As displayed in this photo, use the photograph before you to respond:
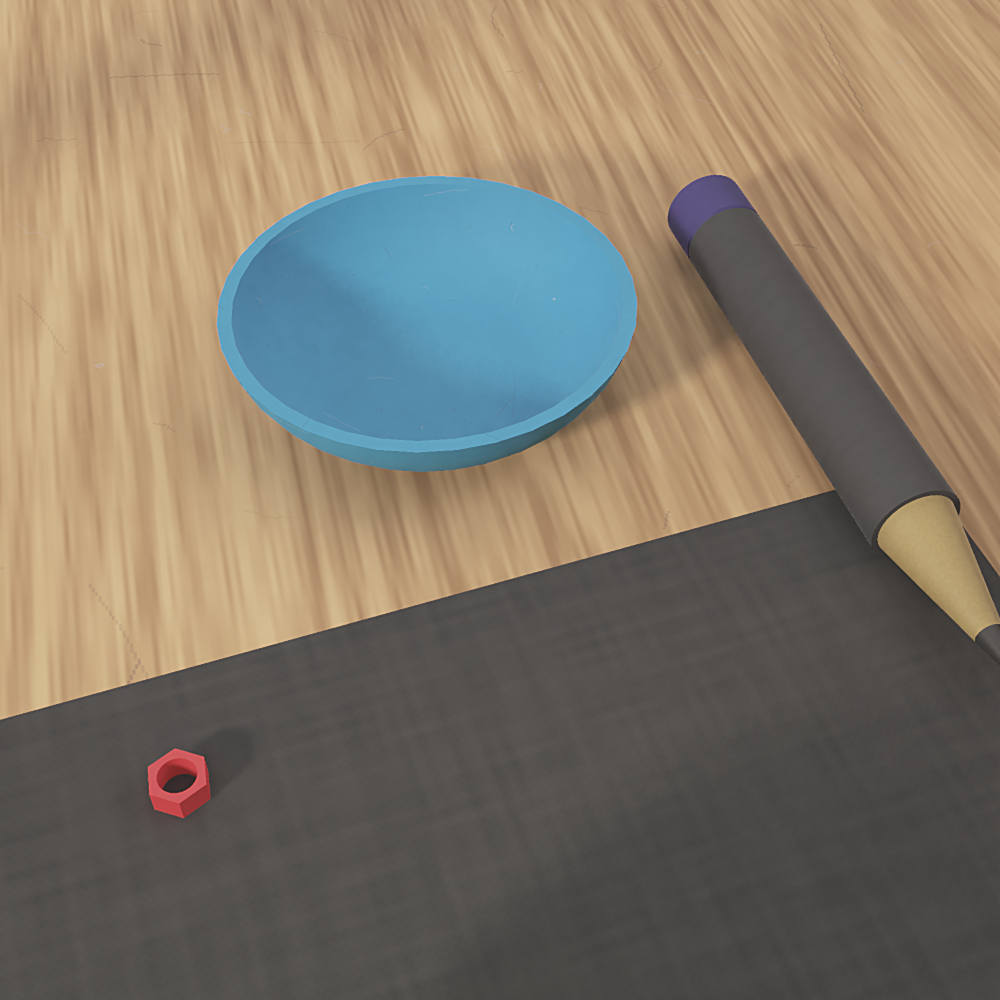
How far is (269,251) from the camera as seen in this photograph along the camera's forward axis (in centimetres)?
32.5

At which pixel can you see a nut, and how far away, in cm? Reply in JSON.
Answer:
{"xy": [174, 768], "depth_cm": 26.0}

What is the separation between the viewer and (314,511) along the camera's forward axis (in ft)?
1.00

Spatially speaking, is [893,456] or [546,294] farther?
[546,294]

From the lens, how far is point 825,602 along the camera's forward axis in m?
0.29

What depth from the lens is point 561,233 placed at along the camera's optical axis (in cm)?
33.1

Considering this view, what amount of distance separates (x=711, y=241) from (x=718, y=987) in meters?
0.17

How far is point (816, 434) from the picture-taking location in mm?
300

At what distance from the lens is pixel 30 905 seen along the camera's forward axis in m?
0.25

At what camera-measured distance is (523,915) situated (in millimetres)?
244

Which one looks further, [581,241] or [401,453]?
[581,241]

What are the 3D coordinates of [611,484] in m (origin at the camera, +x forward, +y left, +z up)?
(0.308, -0.023, 0.003)

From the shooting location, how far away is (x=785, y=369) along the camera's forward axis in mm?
309

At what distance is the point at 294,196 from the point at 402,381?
7.8cm

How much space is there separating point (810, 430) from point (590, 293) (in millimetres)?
58

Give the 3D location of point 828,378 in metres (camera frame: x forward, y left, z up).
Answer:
(0.302, -0.066, 0.025)

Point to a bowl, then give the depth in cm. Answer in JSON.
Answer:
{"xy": [427, 321], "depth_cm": 33.6}

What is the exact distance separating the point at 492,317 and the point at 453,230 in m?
0.02

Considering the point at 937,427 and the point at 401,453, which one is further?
the point at 937,427
